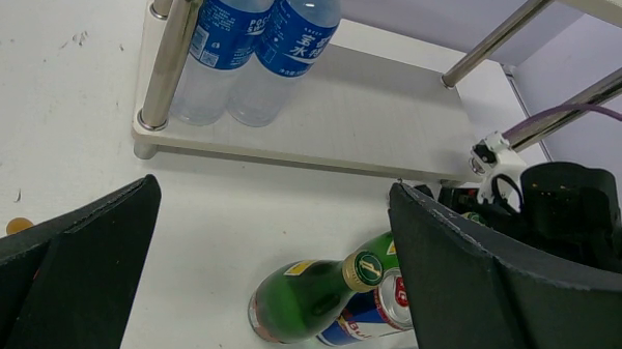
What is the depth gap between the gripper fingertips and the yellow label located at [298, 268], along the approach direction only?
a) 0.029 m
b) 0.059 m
b) 0.059 m
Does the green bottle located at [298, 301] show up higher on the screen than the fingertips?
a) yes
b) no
b) no
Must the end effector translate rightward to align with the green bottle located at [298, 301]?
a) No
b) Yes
b) Yes
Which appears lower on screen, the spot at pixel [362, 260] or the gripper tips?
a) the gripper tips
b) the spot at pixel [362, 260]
b) the spot at pixel [362, 260]
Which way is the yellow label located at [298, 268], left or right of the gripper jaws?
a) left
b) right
b) right
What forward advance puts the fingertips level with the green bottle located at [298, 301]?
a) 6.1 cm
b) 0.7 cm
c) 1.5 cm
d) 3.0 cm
d) 3.0 cm
